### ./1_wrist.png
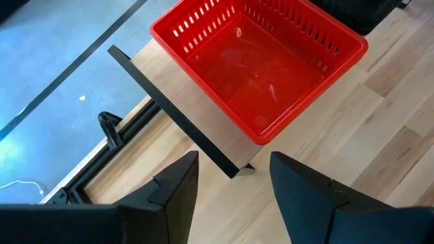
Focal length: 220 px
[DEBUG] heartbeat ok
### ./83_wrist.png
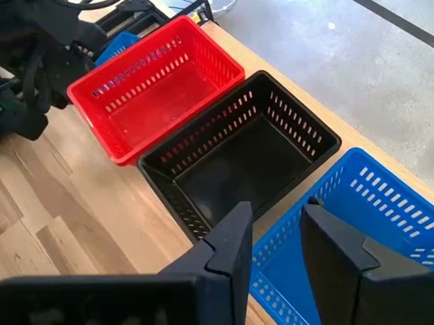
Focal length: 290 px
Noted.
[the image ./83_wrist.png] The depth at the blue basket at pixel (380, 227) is 271 mm.
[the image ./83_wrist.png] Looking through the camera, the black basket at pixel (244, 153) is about 321 mm away.
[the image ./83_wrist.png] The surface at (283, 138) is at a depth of 320 mm.
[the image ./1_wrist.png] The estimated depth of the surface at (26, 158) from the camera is 1494 mm.
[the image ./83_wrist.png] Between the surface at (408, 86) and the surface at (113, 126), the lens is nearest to the surface at (113, 126).
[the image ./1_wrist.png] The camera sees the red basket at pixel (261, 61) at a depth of 235 mm.
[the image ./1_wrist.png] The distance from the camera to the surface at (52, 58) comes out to 1695 mm.
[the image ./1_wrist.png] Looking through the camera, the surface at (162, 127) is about 406 mm away.
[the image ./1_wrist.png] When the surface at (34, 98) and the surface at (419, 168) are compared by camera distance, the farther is the surface at (34, 98).
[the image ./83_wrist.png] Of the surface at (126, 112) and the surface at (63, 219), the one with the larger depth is the surface at (63, 219).
